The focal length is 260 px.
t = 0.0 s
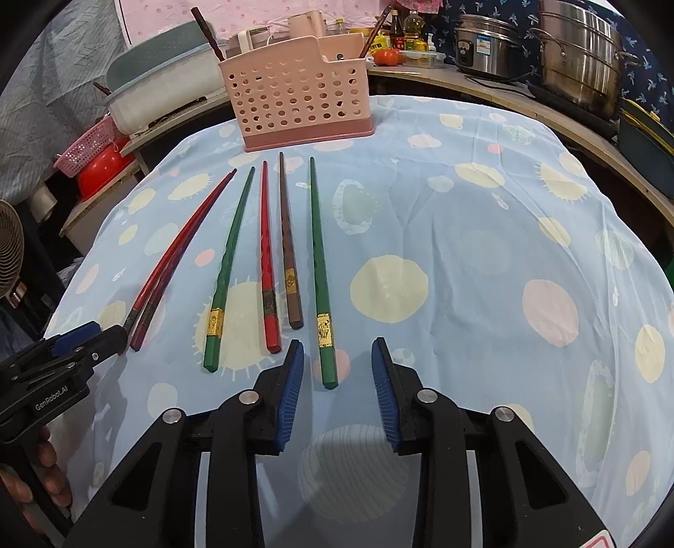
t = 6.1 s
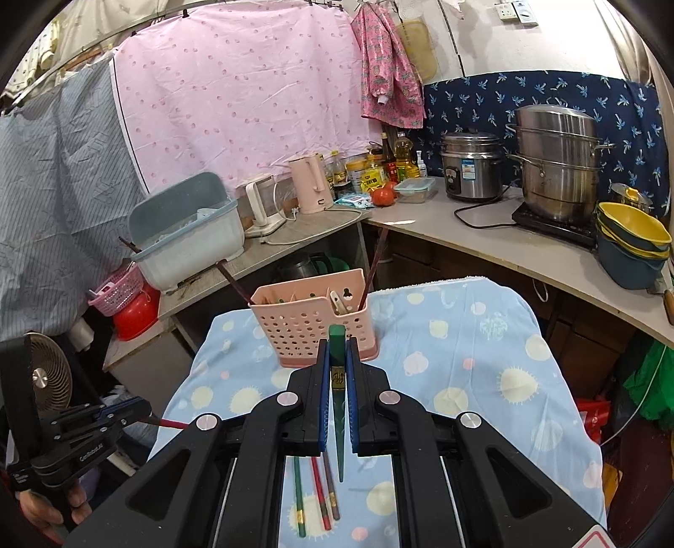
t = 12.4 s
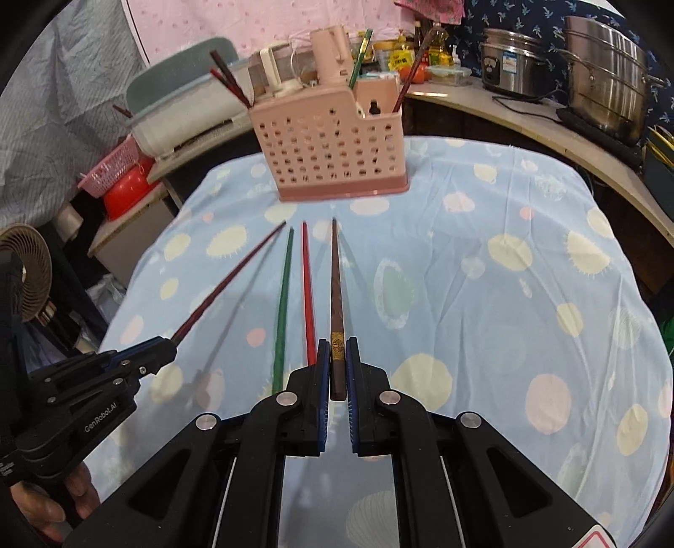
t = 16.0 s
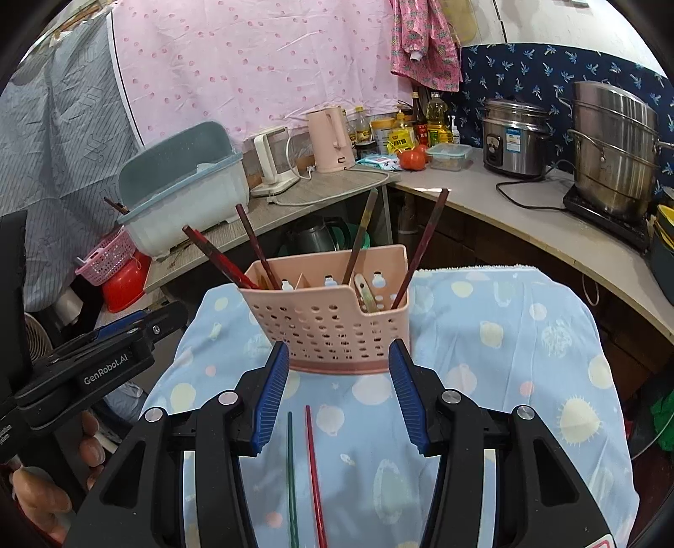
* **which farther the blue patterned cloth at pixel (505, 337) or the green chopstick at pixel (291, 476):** the blue patterned cloth
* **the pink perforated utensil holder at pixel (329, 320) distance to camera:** 0.273 m
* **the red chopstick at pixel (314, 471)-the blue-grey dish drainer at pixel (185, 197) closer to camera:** the red chopstick
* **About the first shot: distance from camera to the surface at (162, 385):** 0.127 m
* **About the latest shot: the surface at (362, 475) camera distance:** 0.223 m
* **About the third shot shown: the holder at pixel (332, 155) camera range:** 0.292 m
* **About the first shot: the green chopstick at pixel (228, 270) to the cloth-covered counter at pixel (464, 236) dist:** 0.170 m
